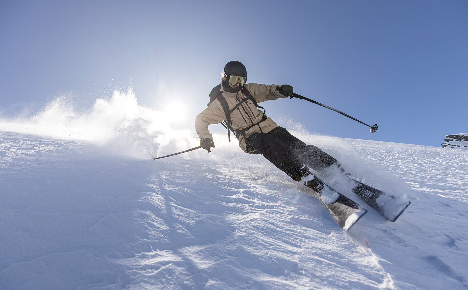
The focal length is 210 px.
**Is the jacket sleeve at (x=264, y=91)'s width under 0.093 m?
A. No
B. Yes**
A. No

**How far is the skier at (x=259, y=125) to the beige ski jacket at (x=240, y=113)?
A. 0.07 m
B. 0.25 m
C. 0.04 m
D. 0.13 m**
B. 0.25 m

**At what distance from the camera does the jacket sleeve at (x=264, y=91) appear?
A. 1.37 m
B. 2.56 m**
B. 2.56 m

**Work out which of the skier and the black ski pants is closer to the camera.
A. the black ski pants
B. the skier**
A. the black ski pants

